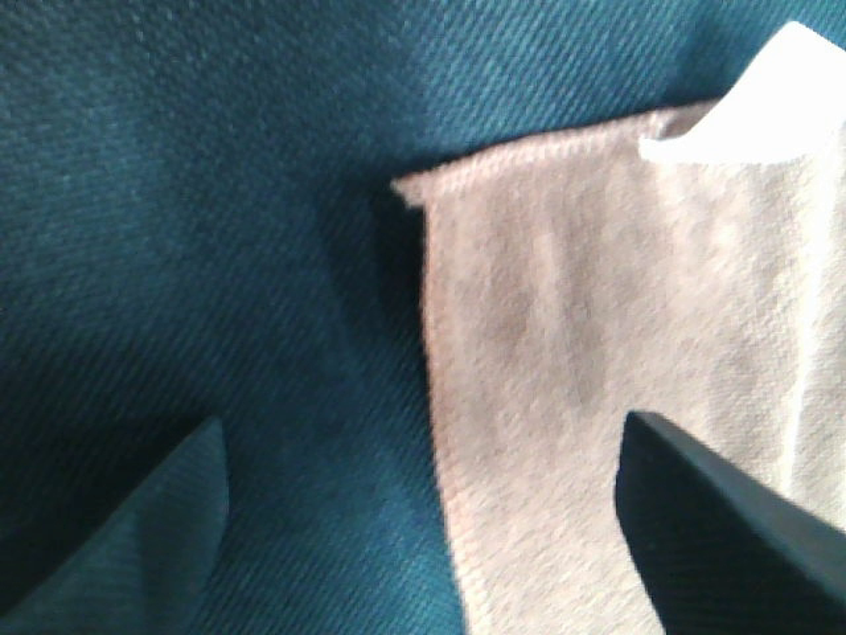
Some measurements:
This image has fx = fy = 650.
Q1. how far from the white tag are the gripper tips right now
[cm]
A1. 9.7 cm

